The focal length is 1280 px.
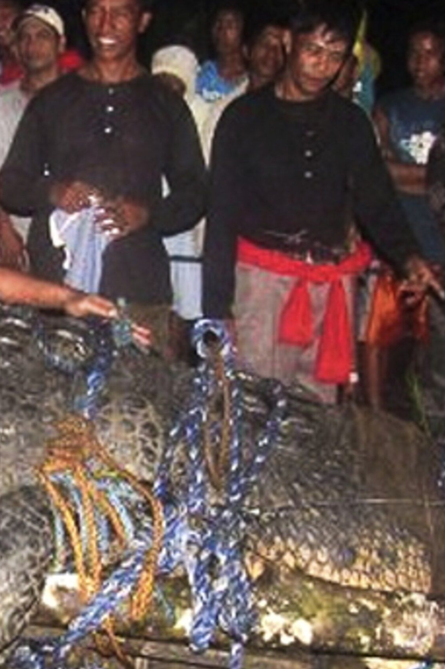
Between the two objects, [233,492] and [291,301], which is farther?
[291,301]

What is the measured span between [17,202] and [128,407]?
60.6 inches

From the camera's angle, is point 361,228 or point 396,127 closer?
point 361,228

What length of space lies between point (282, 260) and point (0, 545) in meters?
2.03

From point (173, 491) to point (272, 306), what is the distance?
168cm

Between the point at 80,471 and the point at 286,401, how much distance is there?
0.70m

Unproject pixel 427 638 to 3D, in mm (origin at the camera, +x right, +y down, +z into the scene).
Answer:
(450, 669, 2863)

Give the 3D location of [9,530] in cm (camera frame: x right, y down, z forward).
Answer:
(-47, 43, 283)

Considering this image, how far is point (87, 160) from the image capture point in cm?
446

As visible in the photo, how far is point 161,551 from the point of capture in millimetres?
2842

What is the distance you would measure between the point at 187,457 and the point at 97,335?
1.70 feet

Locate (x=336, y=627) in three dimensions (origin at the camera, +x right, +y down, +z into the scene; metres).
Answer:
(0.25, 0.64, 2.85)

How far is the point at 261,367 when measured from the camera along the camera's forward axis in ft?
15.3

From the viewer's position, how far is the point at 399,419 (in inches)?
146

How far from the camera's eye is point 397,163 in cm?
619

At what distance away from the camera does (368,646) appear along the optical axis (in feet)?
9.36

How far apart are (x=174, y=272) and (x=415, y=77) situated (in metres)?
1.63

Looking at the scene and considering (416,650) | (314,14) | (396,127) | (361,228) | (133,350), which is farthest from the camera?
(396,127)

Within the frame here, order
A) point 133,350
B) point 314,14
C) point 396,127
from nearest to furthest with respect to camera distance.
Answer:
point 133,350
point 314,14
point 396,127

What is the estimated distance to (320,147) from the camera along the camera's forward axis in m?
4.45

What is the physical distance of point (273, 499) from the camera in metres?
3.19

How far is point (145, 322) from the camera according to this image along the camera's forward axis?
4531 mm

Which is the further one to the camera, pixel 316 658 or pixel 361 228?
pixel 361 228
